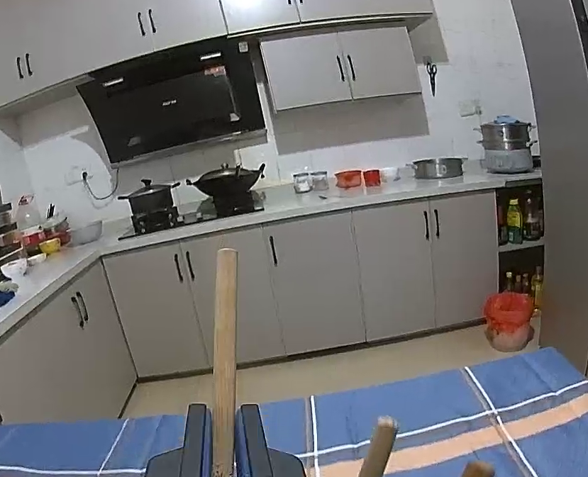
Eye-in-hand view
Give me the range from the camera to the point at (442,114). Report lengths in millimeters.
Roughly 2497 millimeters.
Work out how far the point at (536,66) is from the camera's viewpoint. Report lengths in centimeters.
Estimated at 147.8 centimeters.
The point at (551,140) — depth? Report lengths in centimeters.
Close to 152.0 centimeters.
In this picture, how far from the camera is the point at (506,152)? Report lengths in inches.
83.6 inches.
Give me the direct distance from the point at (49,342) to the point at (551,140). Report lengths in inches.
Somewhere around 80.8 inches.
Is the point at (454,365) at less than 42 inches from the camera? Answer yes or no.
no
